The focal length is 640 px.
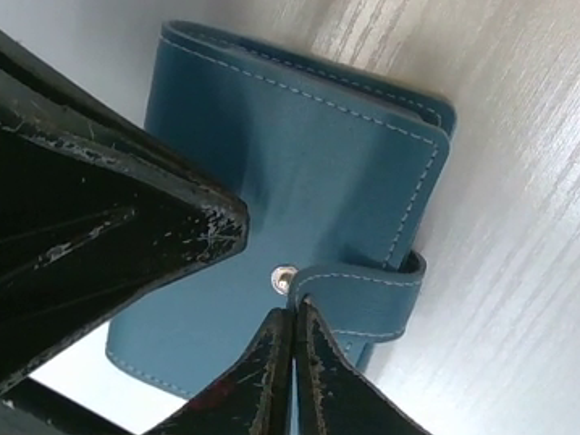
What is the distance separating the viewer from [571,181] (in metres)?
0.156

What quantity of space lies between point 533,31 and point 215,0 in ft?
0.258

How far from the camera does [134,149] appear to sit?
126mm

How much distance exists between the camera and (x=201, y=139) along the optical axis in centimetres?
16.2

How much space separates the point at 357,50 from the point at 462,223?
53 mm

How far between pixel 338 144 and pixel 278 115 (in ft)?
0.053

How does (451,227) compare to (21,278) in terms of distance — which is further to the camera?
(451,227)

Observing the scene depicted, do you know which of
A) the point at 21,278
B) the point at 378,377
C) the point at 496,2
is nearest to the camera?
the point at 21,278

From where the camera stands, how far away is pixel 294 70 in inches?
6.20

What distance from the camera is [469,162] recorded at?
0.528 ft

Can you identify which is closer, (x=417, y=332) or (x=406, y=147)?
(x=406, y=147)

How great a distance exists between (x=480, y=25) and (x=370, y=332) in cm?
8.1

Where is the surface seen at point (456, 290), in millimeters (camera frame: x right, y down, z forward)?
(47, 20, 175)

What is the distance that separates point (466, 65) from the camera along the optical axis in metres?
0.153

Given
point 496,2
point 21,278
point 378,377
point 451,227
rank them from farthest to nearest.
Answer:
point 378,377, point 451,227, point 496,2, point 21,278

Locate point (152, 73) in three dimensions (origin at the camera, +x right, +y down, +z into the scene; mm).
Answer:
(-37, -39, 176)

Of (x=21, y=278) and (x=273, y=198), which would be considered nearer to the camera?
(x=21, y=278)

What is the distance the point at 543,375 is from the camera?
0.177m

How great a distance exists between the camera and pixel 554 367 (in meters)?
0.175

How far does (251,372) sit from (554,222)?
98 mm

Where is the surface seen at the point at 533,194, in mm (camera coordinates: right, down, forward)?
(62, -6, 159)

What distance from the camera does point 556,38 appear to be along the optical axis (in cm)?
14.5

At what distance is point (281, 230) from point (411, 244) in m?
0.037
